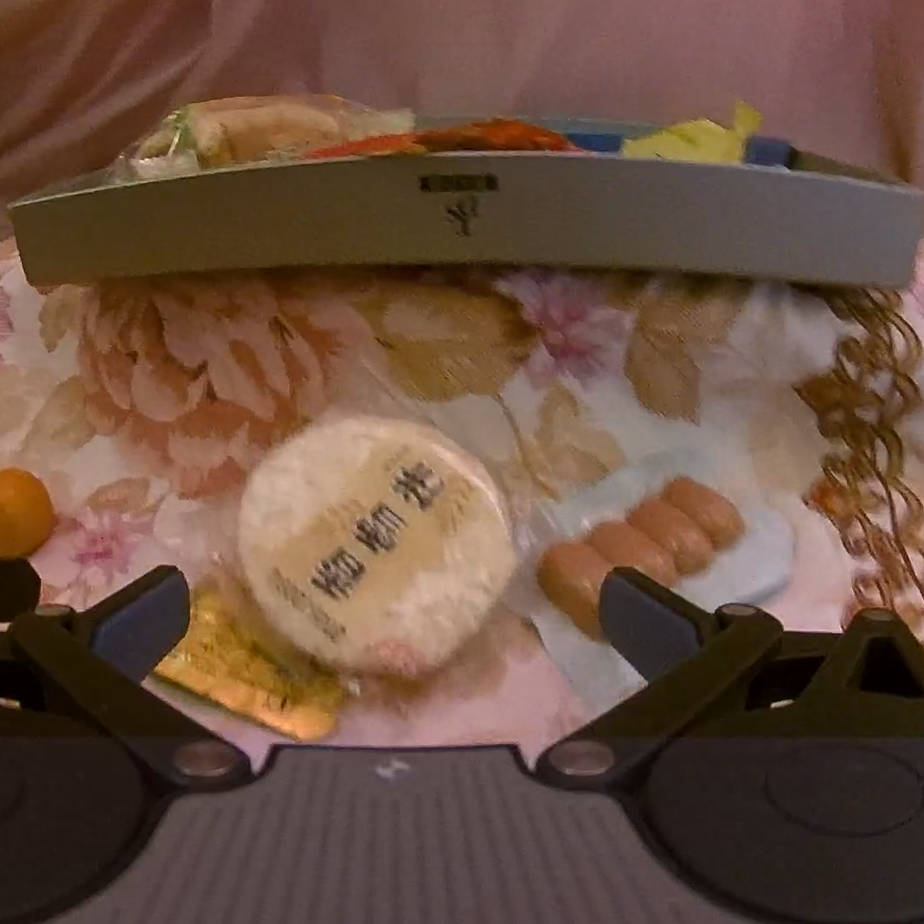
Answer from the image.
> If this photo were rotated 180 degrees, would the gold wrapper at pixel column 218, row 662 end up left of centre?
no
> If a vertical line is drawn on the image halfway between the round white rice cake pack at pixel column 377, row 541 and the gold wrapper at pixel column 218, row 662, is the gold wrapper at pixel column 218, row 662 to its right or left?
left
